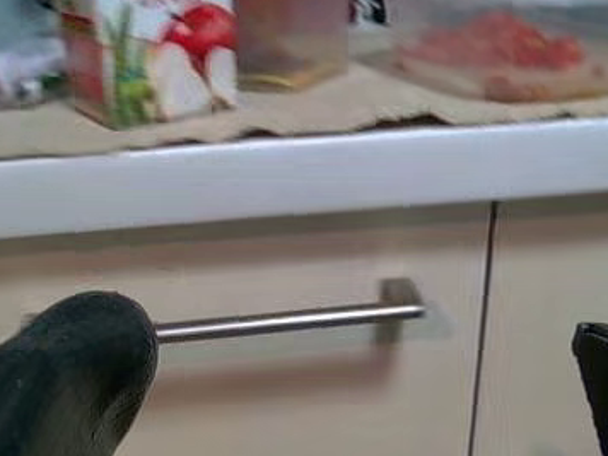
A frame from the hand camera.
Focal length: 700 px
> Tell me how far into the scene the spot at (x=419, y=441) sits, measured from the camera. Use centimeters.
40.6 centimeters
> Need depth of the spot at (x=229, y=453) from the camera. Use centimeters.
39.2 centimeters
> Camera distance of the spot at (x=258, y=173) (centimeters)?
31.7 centimeters
